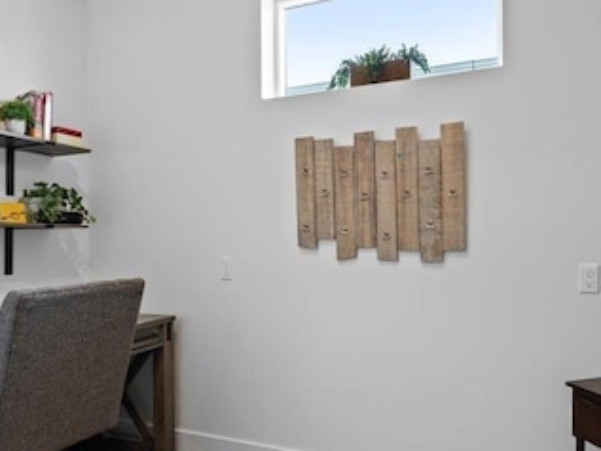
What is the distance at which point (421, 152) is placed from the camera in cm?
227

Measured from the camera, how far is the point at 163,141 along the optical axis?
302 centimetres

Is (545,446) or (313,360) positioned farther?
(313,360)

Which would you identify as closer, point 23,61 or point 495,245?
point 495,245

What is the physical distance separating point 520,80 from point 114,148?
2217 millimetres

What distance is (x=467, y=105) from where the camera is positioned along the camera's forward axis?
7.21ft

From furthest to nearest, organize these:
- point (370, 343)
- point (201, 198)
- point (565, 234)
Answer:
point (201, 198), point (370, 343), point (565, 234)

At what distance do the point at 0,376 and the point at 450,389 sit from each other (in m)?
1.63

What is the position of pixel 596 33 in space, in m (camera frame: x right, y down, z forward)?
(1.12, -0.73, 1.95)

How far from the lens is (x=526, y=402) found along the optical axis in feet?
6.69

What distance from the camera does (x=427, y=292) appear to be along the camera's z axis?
2.27m

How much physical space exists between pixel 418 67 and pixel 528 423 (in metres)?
1.61

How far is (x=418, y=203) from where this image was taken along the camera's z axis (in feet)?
7.48

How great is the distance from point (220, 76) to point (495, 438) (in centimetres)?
216

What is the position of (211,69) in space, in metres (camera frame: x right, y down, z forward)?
(-0.44, -0.80, 2.89)

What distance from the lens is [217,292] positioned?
2834 mm

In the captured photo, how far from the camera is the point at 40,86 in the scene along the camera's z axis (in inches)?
121

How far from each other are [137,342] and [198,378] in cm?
40

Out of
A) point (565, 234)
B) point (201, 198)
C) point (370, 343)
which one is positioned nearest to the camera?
point (565, 234)

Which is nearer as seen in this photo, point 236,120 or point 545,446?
point 545,446

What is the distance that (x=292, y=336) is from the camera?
8.56 feet

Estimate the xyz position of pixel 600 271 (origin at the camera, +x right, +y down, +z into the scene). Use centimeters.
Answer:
(114, 18, 192)

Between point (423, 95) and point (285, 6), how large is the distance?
3.26 feet
